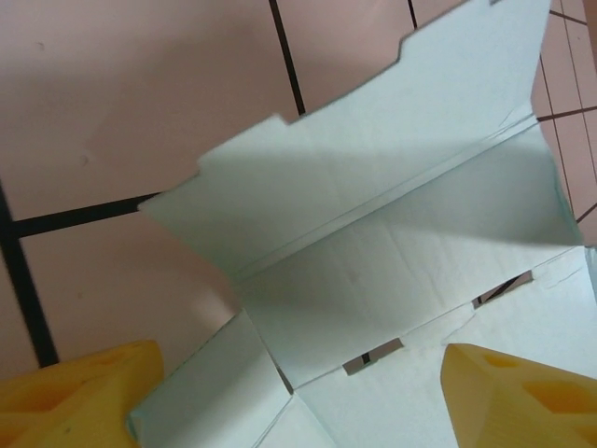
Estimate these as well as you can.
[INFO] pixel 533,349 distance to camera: 5 in
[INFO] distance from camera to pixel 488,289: 4 in
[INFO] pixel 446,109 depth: 3 in
